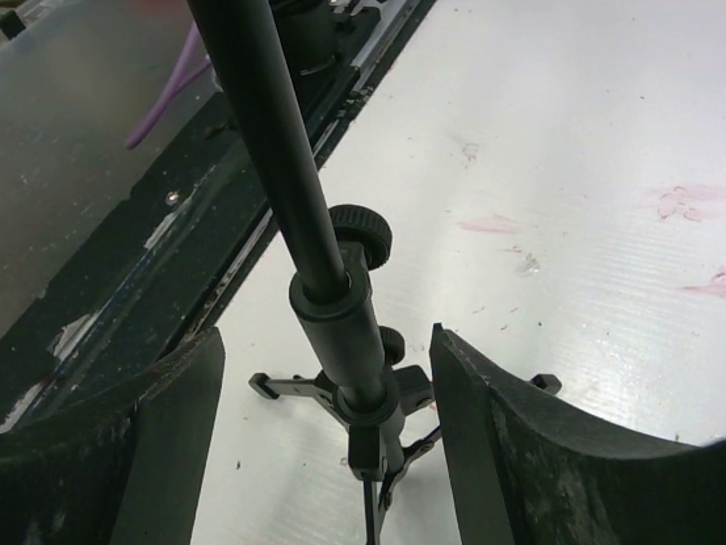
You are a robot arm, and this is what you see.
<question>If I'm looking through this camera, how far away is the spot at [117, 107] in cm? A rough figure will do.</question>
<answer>51 cm</answer>
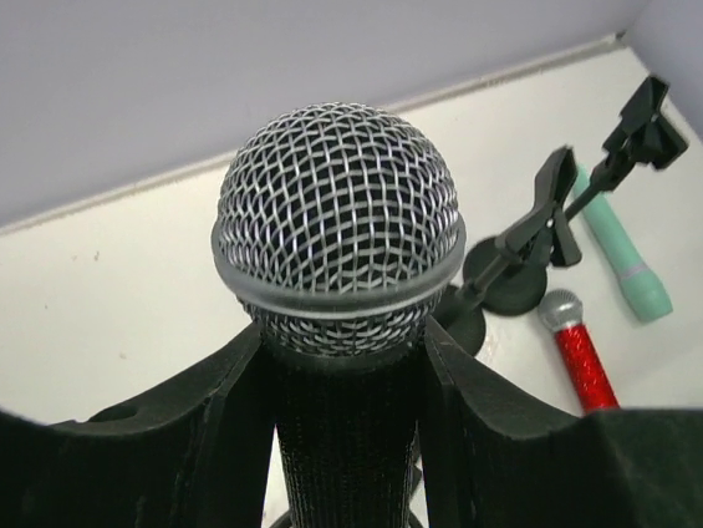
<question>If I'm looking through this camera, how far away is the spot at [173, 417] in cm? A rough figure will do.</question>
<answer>7 cm</answer>
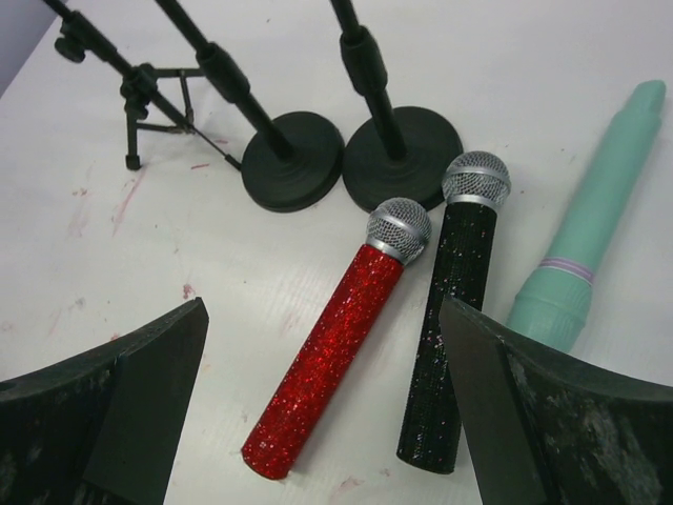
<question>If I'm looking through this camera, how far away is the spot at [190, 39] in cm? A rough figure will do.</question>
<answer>27 cm</answer>
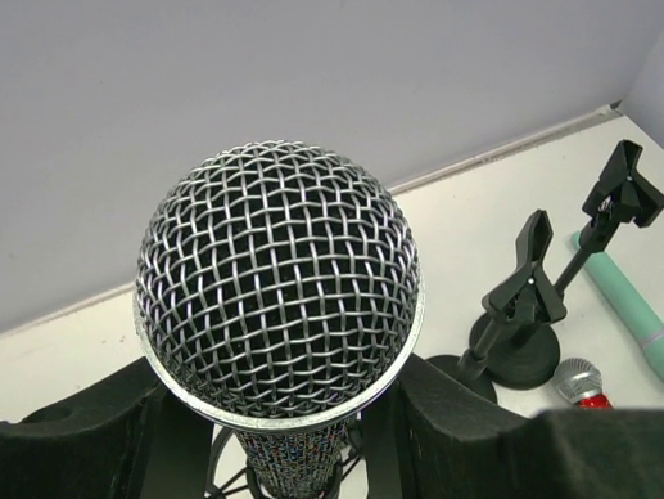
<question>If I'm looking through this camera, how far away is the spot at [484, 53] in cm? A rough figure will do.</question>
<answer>66 cm</answer>
